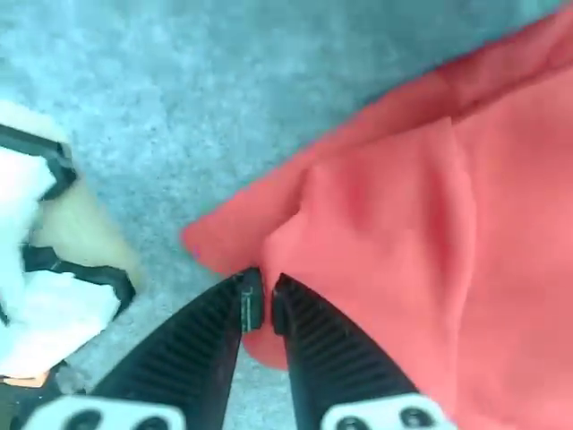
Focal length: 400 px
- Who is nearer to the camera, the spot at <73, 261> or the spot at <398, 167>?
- the spot at <398, 167>
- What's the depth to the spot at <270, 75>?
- roughly 119 millimetres
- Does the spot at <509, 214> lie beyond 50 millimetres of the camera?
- yes
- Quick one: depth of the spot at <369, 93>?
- roughly 121 millimetres
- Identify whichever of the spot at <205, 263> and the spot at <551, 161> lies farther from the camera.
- the spot at <205, 263>
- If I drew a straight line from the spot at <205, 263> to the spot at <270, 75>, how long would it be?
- roughly 74 millimetres
